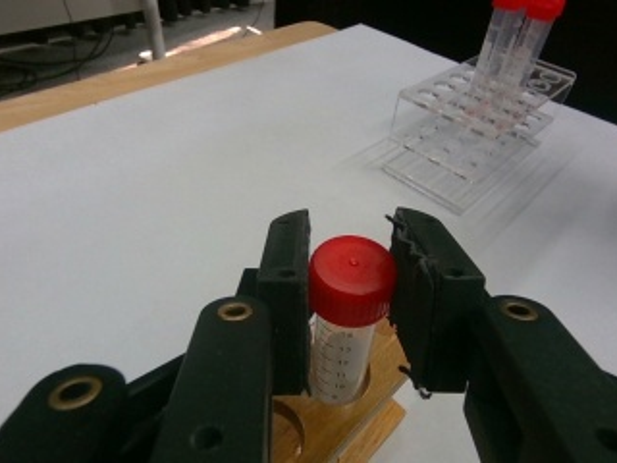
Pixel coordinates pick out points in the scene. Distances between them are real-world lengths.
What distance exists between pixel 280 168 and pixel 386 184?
89mm

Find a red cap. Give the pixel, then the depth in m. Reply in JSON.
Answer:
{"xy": [351, 280], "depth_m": 0.087}

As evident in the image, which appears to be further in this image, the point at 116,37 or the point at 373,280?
the point at 116,37

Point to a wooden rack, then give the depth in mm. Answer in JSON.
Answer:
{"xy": [338, 425], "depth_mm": 120}

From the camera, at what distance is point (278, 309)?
0.071m

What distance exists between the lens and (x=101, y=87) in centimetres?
46.3

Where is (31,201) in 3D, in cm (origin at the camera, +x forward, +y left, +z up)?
(29.8, 19.8, 2.1)

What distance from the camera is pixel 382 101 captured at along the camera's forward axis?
451 mm

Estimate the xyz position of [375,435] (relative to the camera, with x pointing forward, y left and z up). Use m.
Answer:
(0.187, -0.030, -0.092)

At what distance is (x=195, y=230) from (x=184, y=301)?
2.37 inches

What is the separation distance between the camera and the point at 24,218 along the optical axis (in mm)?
285

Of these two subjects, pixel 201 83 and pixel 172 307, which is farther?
pixel 201 83

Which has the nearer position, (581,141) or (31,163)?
(31,163)

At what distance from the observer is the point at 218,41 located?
2.060 meters

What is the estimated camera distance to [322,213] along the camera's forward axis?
1.031 ft

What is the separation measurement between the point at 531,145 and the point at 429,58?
8.19 inches

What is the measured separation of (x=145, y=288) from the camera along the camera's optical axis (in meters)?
0.253

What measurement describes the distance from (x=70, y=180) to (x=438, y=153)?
1.015 ft

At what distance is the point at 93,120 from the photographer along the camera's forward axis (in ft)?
1.243
